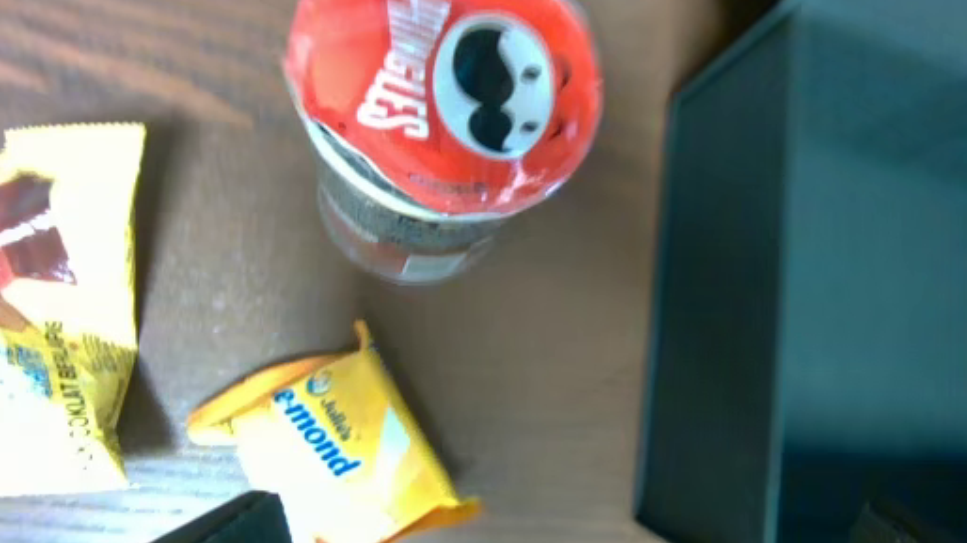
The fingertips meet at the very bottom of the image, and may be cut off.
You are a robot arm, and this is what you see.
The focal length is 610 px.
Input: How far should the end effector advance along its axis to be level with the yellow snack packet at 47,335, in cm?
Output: 8.1
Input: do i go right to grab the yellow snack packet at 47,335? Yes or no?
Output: No
